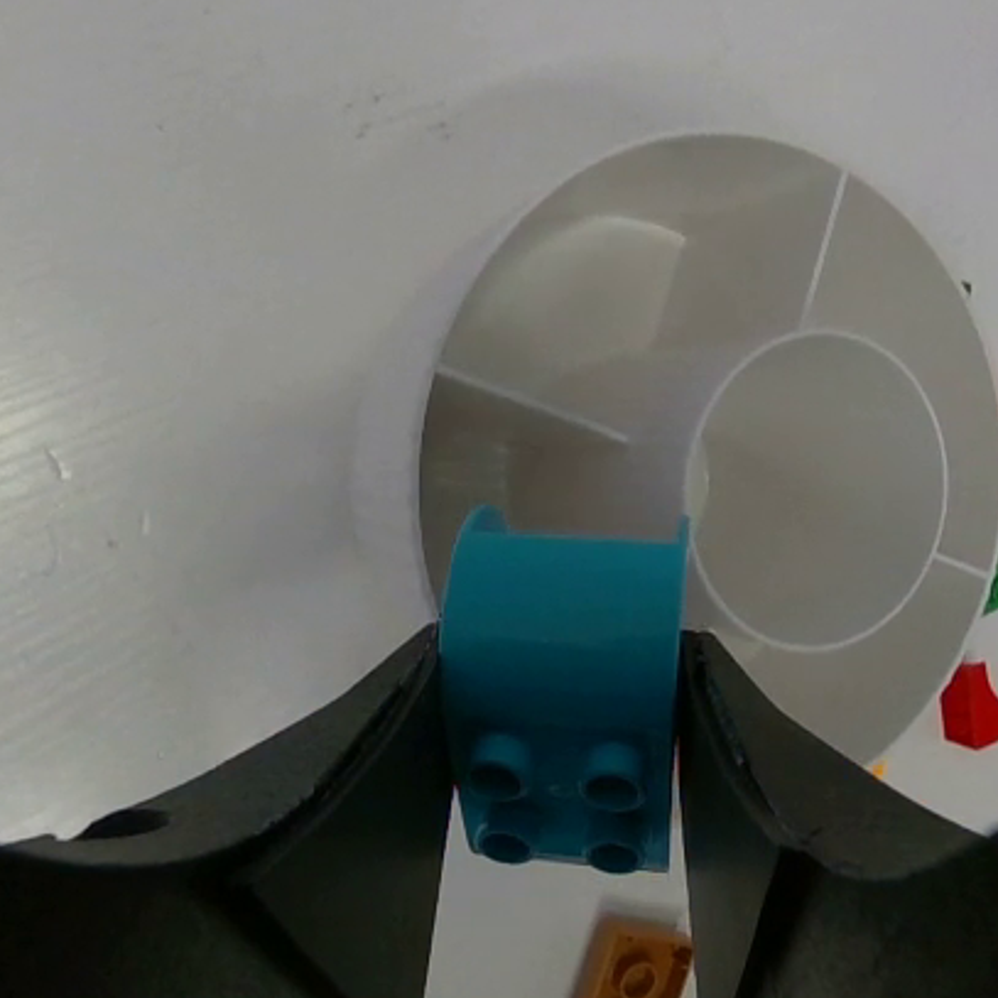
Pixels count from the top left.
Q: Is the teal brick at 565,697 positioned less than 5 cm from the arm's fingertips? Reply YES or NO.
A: YES
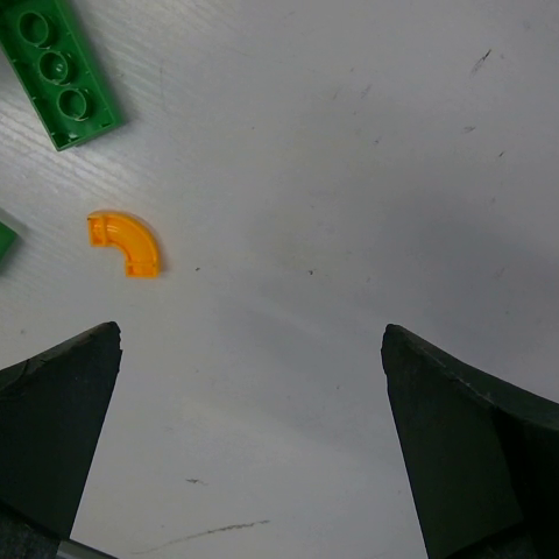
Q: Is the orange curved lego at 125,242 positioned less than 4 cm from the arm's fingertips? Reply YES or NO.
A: NO
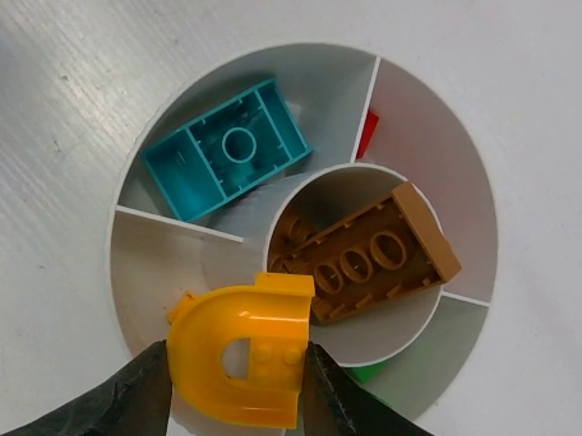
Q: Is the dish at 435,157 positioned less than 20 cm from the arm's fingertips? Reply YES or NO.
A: YES
